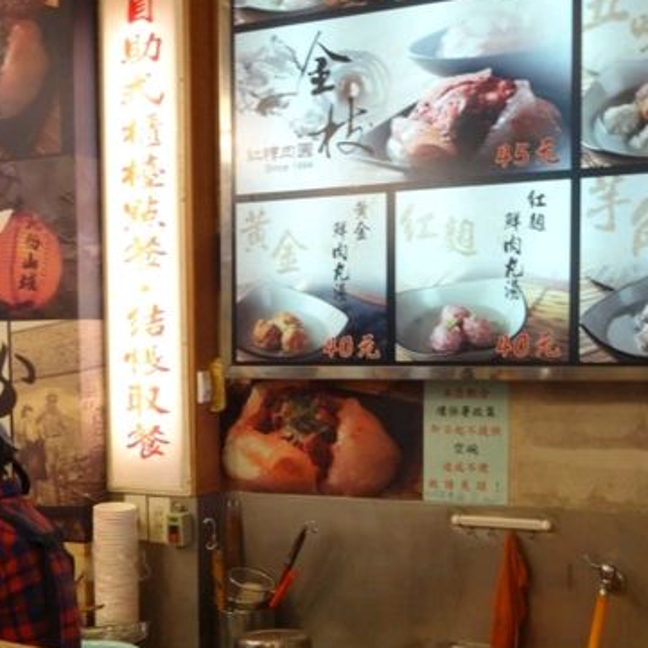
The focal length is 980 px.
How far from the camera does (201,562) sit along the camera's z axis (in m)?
3.29

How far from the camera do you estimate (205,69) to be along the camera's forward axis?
11.0ft

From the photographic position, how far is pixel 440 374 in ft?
9.72

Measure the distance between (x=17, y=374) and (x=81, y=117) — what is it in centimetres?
92

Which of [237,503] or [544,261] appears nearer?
[544,261]

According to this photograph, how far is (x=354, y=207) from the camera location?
310cm

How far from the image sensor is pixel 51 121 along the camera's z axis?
3333 millimetres

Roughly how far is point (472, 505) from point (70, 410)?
138 centimetres

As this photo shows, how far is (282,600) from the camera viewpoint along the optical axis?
330 centimetres

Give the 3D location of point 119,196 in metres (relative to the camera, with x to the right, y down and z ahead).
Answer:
(-0.70, -0.44, 3.35)

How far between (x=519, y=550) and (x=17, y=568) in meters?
1.59

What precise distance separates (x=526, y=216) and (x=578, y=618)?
1.20 meters

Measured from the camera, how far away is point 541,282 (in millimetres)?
2869

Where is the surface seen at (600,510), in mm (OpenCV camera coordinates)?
(814, 552, 2936)

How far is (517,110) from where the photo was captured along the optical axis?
9.50ft

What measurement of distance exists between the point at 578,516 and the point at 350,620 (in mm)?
828

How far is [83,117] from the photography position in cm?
333

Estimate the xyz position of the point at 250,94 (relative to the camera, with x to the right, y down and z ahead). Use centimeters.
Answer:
(-24, -75, 324)

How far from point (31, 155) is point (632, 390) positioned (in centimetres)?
211
